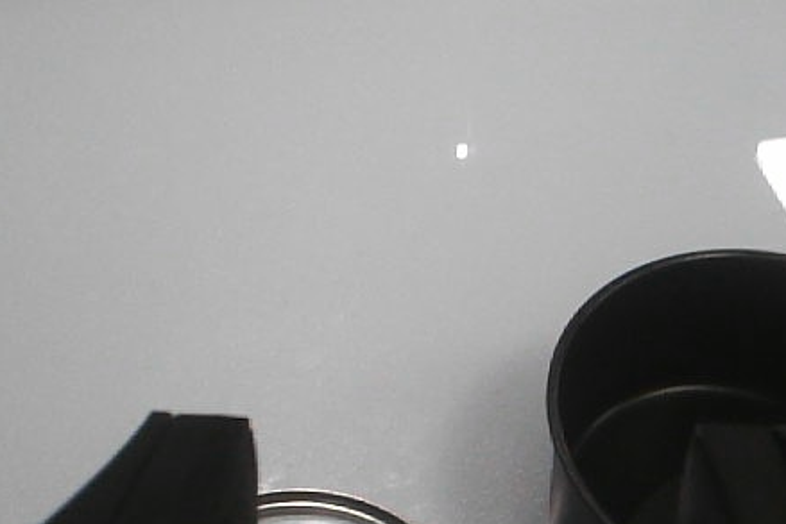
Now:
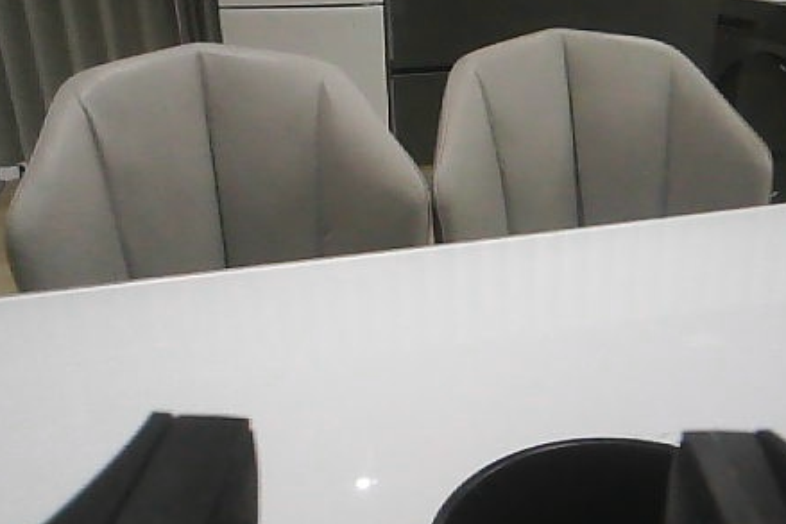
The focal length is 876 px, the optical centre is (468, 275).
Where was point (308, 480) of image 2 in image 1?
[420, 232]
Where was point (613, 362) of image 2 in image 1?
[765, 112]
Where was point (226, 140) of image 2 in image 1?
out of view
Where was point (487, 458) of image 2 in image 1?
[612, 225]
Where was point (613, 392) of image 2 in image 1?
[761, 153]
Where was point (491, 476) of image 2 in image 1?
[626, 287]
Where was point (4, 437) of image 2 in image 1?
[109, 150]
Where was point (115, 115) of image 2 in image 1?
out of view
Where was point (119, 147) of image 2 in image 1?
out of view
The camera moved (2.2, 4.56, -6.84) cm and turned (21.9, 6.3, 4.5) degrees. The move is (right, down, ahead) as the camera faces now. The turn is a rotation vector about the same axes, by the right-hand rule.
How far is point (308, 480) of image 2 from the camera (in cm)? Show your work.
Match in image 1: (420, 232)
Lens distortion: small
Corrected for the turn = (420, 232) rotated by (-21.9, -6.3, -4.5) degrees = (326, 588)
Disparity in y = 588 − 480 = 108 px
Pixels from centre = 588 − 275 = 313 px
Depth = (focal length × move down − pixels from centre × move ahead) / disparity = (876 × 4.56 − 313 × (-6.84)) / 108 = (3994.56 − (-2140.92)) / 108 = 6135.48 / 108 = 56.8 cm
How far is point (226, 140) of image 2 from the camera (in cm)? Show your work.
Match in image 1: out of view, so can't triangulate
Depth ≈ 109.9 cm
